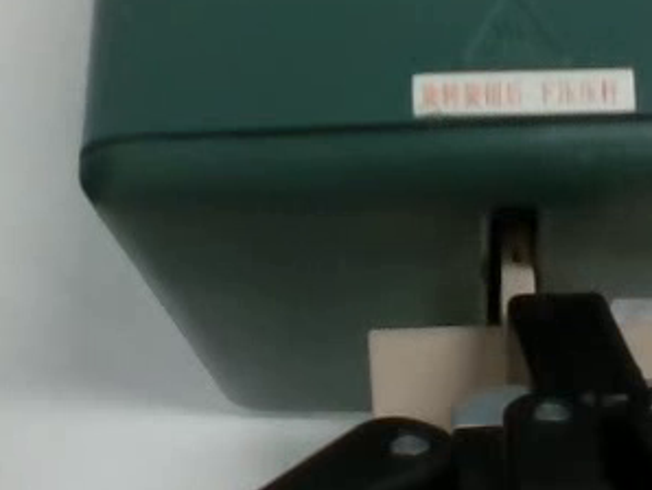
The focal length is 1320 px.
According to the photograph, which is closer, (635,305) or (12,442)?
(635,305)

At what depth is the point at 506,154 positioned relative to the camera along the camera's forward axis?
18.1 cm

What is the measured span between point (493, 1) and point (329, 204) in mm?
37

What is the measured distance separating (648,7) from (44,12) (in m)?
0.236

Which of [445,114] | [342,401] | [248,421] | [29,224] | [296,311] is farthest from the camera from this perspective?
[29,224]

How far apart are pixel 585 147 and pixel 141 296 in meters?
0.188

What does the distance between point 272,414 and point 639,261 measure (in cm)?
14.1

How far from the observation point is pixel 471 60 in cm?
18.3

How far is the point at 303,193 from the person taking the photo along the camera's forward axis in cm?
18.7

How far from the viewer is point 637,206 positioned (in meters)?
0.188

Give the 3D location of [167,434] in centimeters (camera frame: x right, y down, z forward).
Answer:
(-3.9, 4.7, 33.1)

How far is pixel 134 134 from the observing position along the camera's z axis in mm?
186

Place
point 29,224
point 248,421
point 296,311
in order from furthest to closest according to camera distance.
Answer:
point 29,224 > point 248,421 > point 296,311

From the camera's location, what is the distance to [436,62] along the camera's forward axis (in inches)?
7.21

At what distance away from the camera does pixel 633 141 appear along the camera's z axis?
0.179m

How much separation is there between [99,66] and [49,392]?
16.5cm

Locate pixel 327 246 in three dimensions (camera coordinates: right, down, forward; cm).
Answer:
(0.0, 0.0, 20.4)

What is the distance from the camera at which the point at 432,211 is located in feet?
0.623

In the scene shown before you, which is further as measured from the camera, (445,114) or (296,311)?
(296,311)

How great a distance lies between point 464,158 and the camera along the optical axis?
0.182m

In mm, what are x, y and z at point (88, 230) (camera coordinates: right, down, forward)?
(-63, -4, 354)

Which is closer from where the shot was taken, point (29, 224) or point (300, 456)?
point (300, 456)

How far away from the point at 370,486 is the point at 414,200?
2.38 inches
